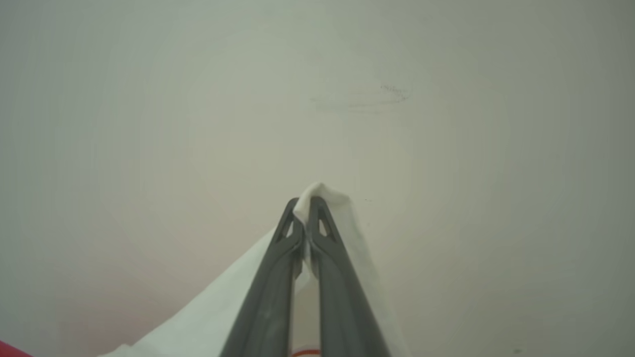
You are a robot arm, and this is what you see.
[request] How far back from the lens is the spot at pixel 119,224?
[reply] 307 millimetres
[request] Tell me if the spot at pixel 533,291 is farther away than the spot at pixel 167,183. True or false?
[reply] false
[request] For this photo, is the spot at pixel 366,215 or the spot at pixel 158,106 closer to the camera?
[reply] the spot at pixel 366,215
[request] How far is the spot at pixel 453,239 from where the picture was taken?
[reply] 252 millimetres
[request] distance camera the spot at pixel 577,35
[reply] 263 millimetres
[request] dist the spot at pixel 533,291 to the spot at pixel 577,35?
[reply] 280 millimetres
